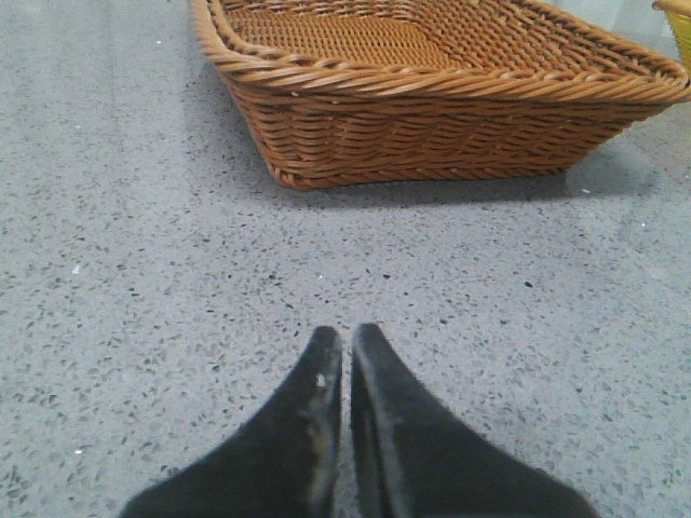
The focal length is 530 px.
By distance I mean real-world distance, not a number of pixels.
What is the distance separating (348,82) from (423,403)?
141 millimetres

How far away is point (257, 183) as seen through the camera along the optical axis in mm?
251

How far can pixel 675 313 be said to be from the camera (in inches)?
8.46

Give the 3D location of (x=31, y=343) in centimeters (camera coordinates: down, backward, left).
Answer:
(3.2, -16.1, 9.4)

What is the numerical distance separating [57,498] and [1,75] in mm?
278

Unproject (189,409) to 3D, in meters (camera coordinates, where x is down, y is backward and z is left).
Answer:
(0.048, -0.150, 0.044)

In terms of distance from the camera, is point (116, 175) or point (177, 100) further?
point (177, 100)

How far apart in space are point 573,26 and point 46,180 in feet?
0.993

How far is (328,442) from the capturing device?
6.8 cm

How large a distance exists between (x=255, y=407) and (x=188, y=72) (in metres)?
0.267

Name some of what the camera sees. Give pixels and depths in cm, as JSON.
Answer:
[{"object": "brown wicker basket", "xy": [432, 120], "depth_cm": 22.7}]

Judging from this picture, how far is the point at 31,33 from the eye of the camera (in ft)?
1.229

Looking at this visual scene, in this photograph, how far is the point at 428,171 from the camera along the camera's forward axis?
26.4 centimetres

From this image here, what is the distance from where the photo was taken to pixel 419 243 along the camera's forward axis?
230 mm

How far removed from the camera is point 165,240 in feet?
0.683

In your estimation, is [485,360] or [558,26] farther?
[558,26]

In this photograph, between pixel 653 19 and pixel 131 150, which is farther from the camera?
pixel 653 19

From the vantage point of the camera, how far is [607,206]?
28.1 centimetres
